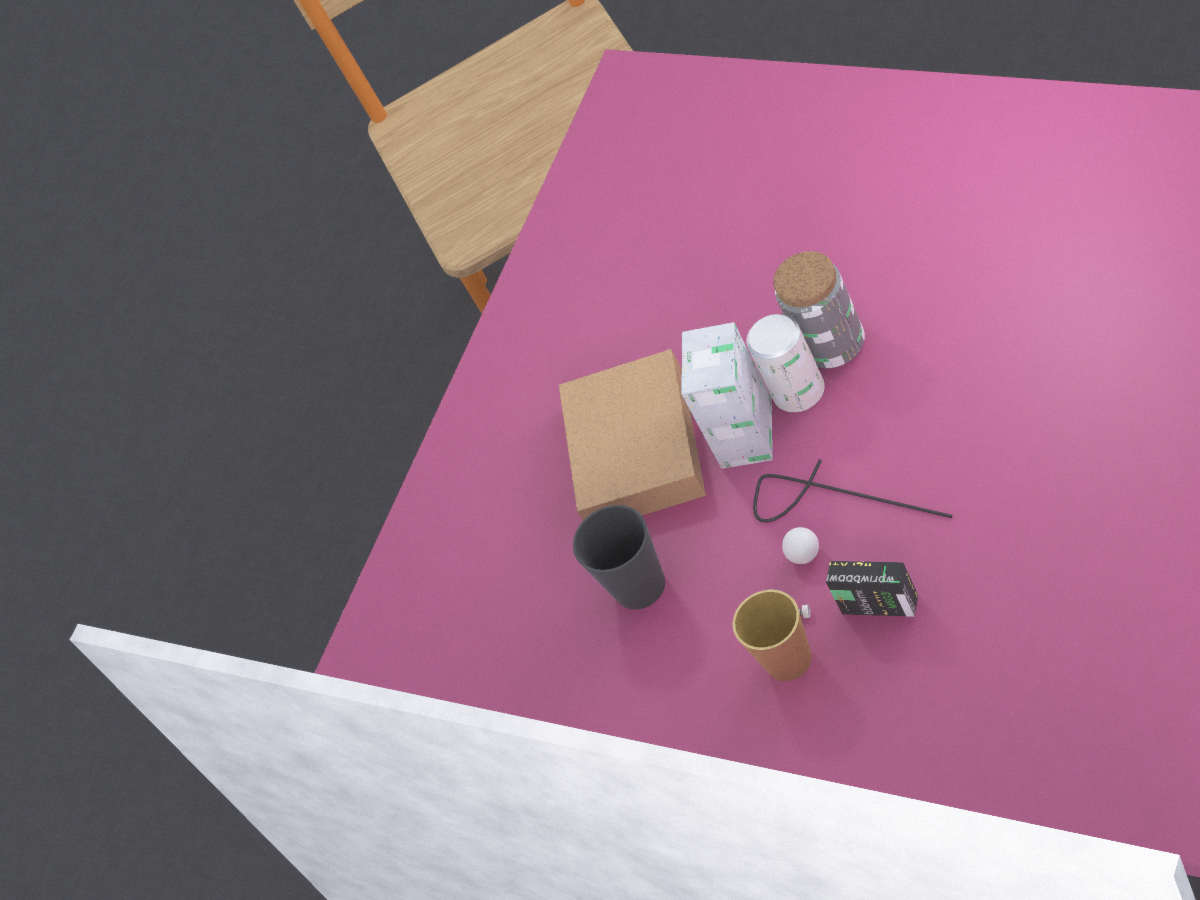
The z-distance from the camera to the ball located at (800, 545) is 2.99 m.
Judging by eye, the surface at (626, 546) is 3.07 m from the camera.
From the viewpoint of this photo, the box located at (872, 588) is 2.89 m away.
